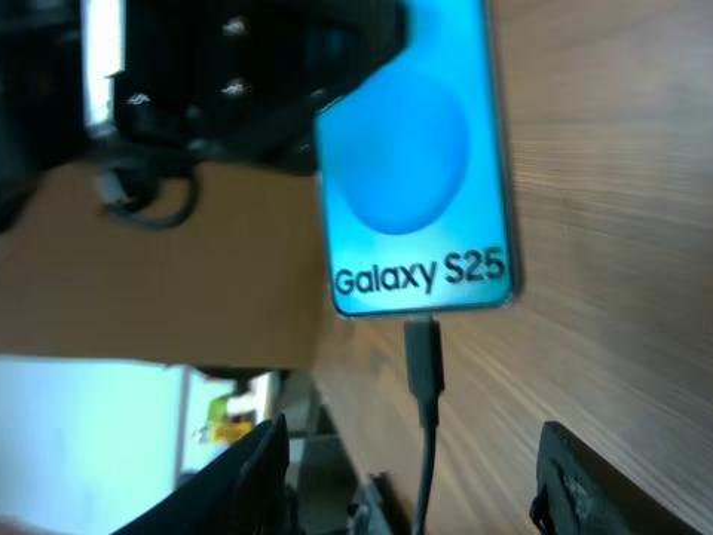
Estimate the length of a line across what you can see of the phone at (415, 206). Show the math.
Real span ≈ 7.9 cm
Endpoints: (401, 53), (426, 310)
Apparent span = √((426 − 401)² + (310 − 53)²) = 258 px
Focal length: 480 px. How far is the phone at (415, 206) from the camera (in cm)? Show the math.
Depth = focal length × real span / apparent span = 480 × 7.9 / 258 = 14.7 cm
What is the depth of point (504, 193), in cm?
13.4
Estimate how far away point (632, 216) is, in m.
0.270
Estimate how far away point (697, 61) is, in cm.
24.1
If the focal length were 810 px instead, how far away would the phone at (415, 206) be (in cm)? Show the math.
Depth = focal length × real span / apparent span = 810 × 7.9 / 258 = 24.8 cm
